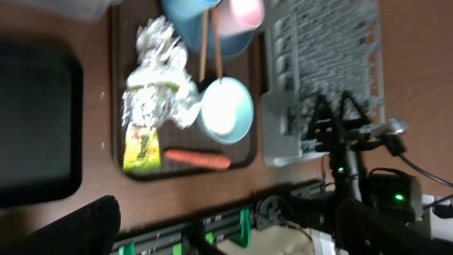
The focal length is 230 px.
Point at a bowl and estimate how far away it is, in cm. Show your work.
Pixel: (225, 95)
Edges: (220, 142), (233, 78)
Size in pixels = √((233 − 220)² + (142 − 78)²) = 65 px
Actual size ≈ 12.3 cm
Distance from the camera = focal length × actual size ÷ size in pixels = 230 × 12.3 ÷ 65 = 43.5 cm
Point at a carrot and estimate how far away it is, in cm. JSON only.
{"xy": [213, 161], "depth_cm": 42.6}
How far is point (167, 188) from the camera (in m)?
0.399
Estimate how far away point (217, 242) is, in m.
0.441
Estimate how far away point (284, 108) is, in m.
0.498
